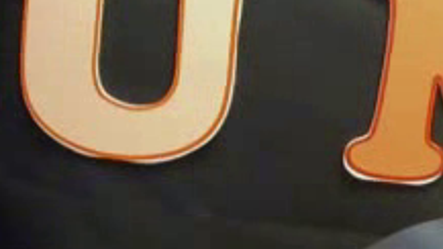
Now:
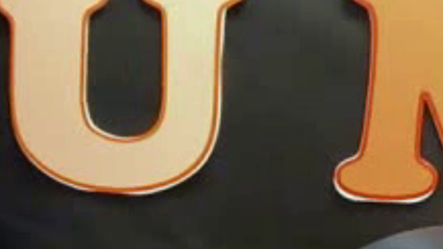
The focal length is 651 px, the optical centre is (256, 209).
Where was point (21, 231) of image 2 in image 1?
[23, 195]
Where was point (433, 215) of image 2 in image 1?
out of view
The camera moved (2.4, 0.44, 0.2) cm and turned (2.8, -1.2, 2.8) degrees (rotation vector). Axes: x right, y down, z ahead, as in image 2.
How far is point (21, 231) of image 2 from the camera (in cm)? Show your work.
Same point in image 1: (23, 195)
Lens distortion: too large to triangulate
Estimated depth ≈ 89.0 cm
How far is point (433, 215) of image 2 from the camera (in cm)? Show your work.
Same point in image 1: out of view, so can't triangulate
Estimated depth ≈ 75.6 cm
